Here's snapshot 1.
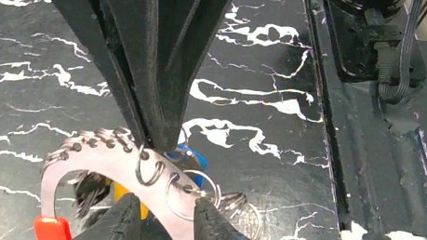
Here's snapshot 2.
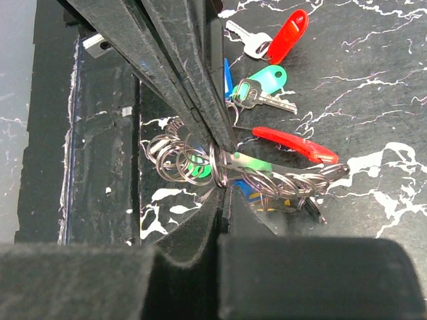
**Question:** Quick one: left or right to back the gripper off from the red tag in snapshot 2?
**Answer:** left

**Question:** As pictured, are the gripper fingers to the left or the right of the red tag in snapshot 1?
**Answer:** right

